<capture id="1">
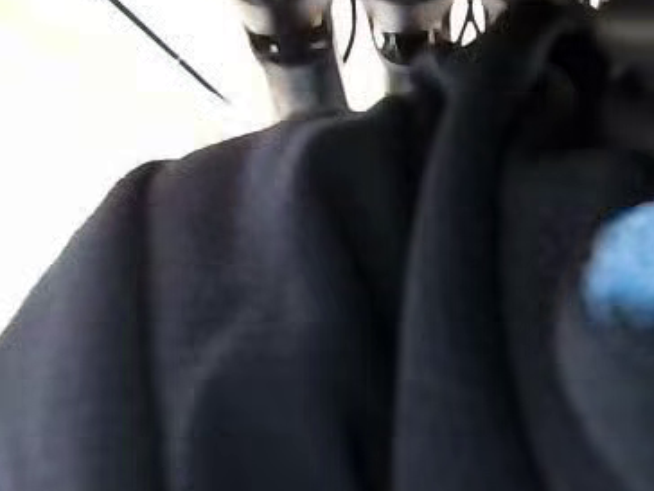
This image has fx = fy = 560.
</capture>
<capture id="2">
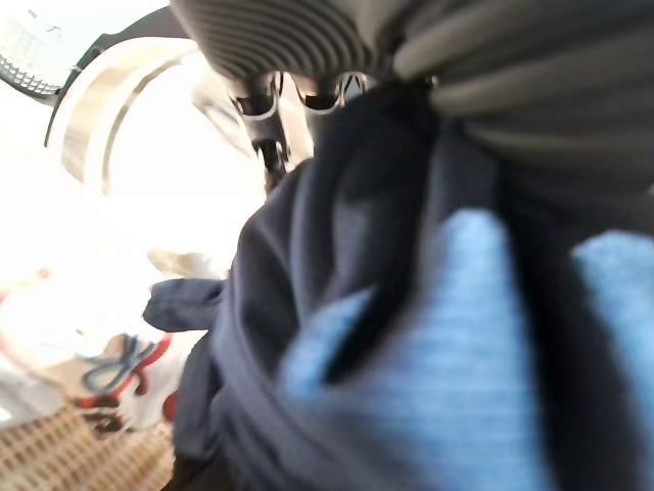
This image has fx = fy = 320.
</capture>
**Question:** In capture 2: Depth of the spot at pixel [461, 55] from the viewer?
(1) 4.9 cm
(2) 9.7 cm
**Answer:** 1

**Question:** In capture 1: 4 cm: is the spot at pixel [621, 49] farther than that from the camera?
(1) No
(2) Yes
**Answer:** 2

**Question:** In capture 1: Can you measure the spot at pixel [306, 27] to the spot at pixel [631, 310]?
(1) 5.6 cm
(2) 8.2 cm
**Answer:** 2

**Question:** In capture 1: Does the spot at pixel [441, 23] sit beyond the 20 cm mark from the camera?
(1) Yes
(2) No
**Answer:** 2

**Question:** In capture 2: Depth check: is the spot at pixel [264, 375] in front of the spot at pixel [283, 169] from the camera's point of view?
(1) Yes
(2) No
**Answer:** 1

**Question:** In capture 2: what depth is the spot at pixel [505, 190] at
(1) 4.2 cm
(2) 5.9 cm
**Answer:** 2

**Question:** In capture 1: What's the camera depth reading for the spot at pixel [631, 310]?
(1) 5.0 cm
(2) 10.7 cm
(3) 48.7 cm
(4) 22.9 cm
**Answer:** 1

